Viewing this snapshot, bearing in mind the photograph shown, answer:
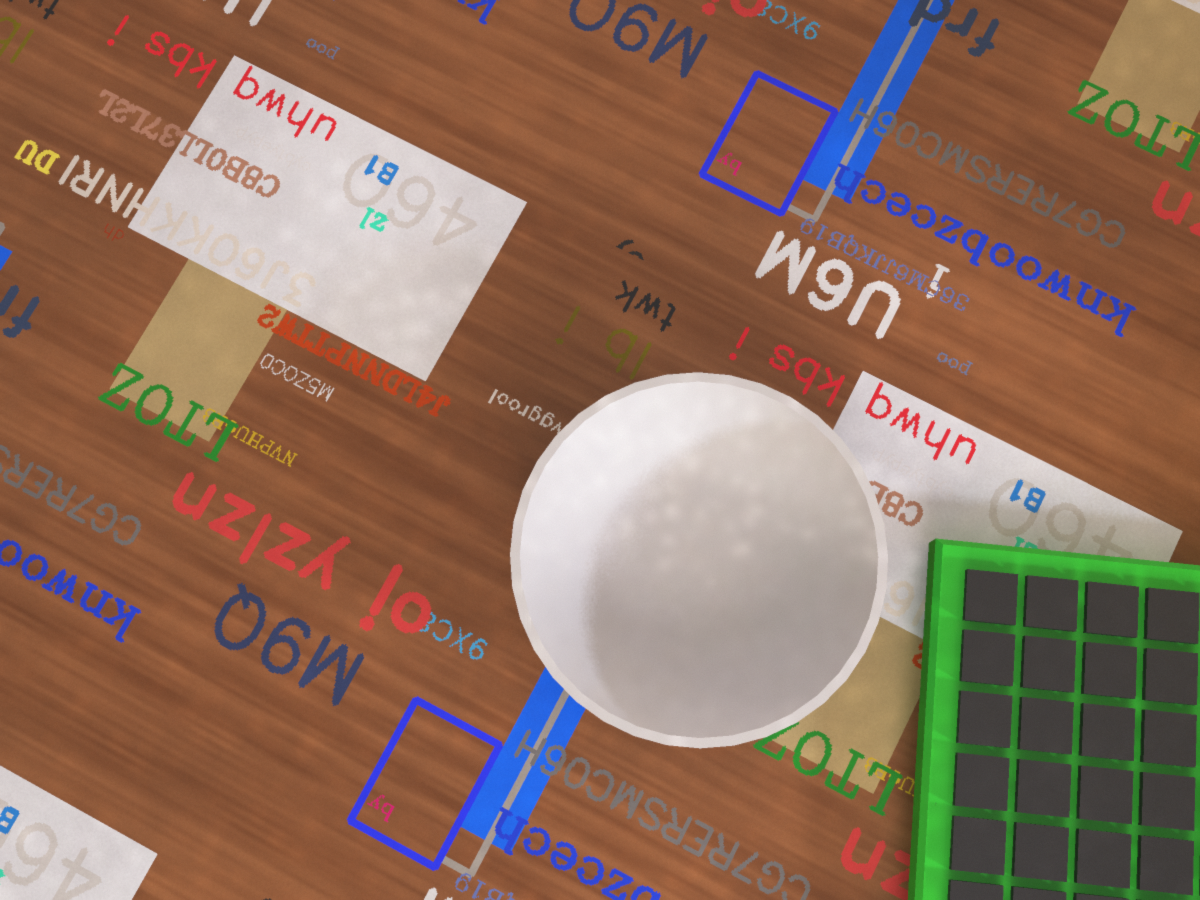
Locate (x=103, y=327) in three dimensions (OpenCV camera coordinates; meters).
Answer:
(-0.167, -0.041, 0.503)

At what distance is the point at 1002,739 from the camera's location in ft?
1.51

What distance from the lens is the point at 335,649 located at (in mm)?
481

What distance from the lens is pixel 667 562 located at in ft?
1.58

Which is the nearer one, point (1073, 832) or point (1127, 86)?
point (1073, 832)

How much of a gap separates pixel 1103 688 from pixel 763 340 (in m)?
0.15

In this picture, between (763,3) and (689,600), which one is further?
(763,3)

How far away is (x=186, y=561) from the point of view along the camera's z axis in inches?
19.16

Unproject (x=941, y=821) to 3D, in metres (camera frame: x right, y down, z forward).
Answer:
(0.105, 0.114, 0.457)

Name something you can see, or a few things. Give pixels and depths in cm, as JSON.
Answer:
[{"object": "bowl", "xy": [699, 560], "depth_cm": 48.3}]

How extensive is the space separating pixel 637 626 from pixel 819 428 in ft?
0.28

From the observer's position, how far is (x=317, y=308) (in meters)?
0.50

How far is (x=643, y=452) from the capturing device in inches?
19.04

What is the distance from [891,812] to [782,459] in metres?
0.12

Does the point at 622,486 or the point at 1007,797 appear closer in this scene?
the point at 1007,797

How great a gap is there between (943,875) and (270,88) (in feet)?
1.13

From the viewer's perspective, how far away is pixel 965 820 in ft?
1.49

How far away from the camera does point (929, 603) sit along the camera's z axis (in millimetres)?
476
